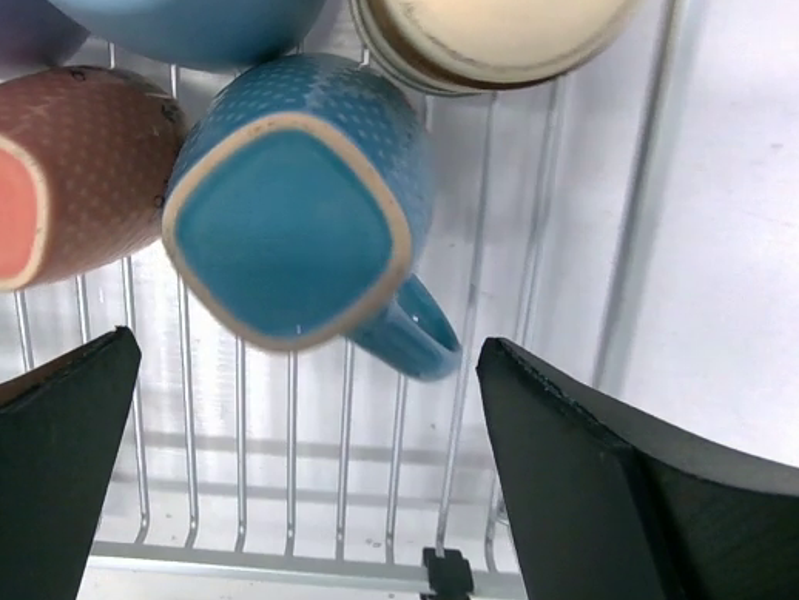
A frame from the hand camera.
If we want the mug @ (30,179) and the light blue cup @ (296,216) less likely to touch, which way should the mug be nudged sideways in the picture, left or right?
left
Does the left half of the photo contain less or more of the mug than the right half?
more
